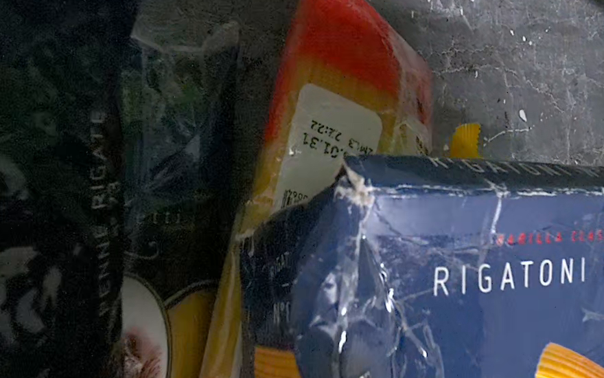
* **camera range to point (x=309, y=276):** 0.088m
* **point (x=228, y=38) depth estimate:** 0.166m
* **point (x=394, y=337) or point (x=425, y=115) in front:** point (x=394, y=337)
* **lens-to-point (x=114, y=196) distance:** 0.109m
